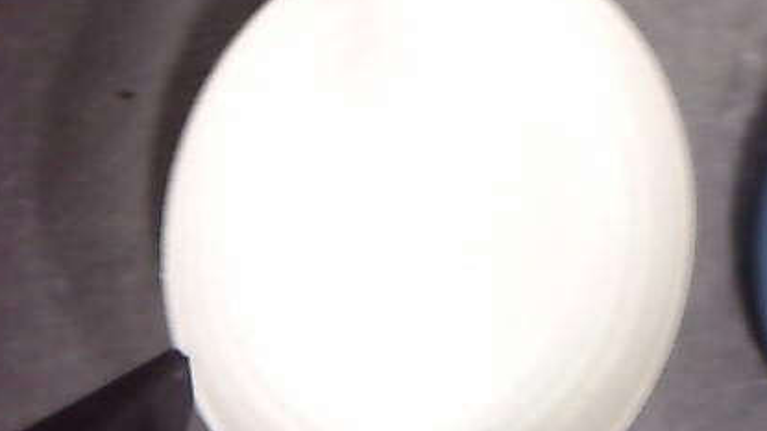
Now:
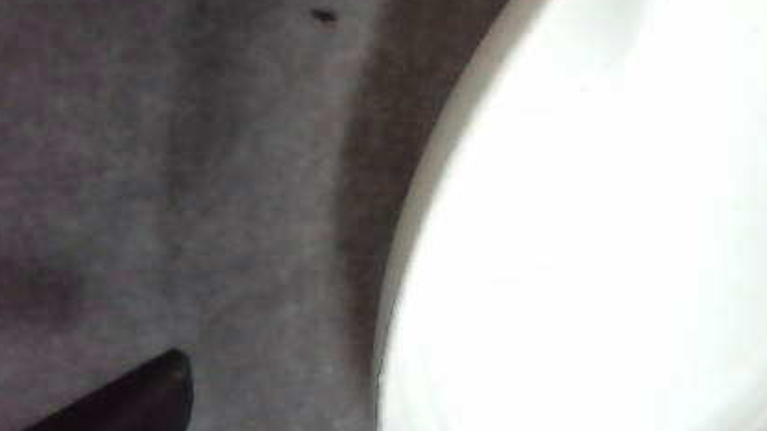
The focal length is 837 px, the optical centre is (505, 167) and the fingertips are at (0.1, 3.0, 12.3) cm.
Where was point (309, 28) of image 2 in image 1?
[117, 102]
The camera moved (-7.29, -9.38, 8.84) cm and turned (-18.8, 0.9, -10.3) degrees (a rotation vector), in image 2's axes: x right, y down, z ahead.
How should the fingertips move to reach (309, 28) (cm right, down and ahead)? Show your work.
Match in image 1: (117, 102)
Lens distortion: small
With the camera's turn undone = (117, 102) rotated by (18.8, -0.9, 10.3) degrees = (107, -274)
Disparity in y = -274 − 28 = -302 px
Pixels from centre = -274 − 167 = -441 px
Depth = (focal length × move down − pixels from centre × move ahead) / disparity = (837 × (-9.38) − (-441) × 8.84) / (-302) = (-7851.06 − (-3898.44)) / (-302) = -3952.62 / (-302) = 13.1 cm
Right of the camera = (x − centre x) × depth / focal length = (309 − 505) × 13.1 / 837 = -3.1 cm
Down from the camera = (y − centre y) × depth / focal length = (28 − 167) × 13.1 / 837 = -2.2 cm
Offset = (right, down, depth) − fingertips = (-3.1, -2.2, 13.1) − (0.1, 3.0, 12.3) = (-3.2, -5.2, 0.8) cm
Between the fingers? no
